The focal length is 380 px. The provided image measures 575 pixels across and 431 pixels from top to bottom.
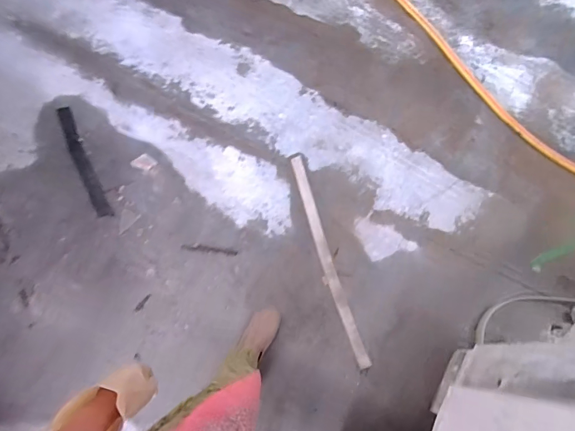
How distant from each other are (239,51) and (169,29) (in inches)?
9.54

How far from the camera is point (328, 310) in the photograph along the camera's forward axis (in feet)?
3.82

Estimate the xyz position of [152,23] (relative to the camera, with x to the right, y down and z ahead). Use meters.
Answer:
(-0.456, -0.649, 1.286)

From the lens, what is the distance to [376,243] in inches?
50.01

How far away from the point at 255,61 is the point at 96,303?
3.045ft

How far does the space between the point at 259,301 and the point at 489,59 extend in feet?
4.40

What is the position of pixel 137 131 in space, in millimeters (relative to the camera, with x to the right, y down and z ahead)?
(-453, -255, 1154)

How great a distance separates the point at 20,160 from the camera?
1.01 m

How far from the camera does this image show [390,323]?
1206mm

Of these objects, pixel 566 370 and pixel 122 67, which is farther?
pixel 122 67

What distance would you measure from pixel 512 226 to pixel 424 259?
386 mm

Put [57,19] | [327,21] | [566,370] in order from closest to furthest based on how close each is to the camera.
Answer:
[566,370]
[57,19]
[327,21]

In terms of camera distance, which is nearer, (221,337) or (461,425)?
(461,425)

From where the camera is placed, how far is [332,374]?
1.13m

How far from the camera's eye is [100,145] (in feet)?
3.60

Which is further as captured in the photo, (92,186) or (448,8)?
(448,8)

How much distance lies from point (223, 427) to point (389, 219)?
93.0cm

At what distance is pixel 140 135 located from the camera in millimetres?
1149

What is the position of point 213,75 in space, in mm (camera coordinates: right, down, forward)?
(-247, -471, 1281)

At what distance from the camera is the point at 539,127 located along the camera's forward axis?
1.53 metres

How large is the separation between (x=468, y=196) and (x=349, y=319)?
25.34 inches

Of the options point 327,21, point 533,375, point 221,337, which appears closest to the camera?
point 533,375

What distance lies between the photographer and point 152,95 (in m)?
1.20
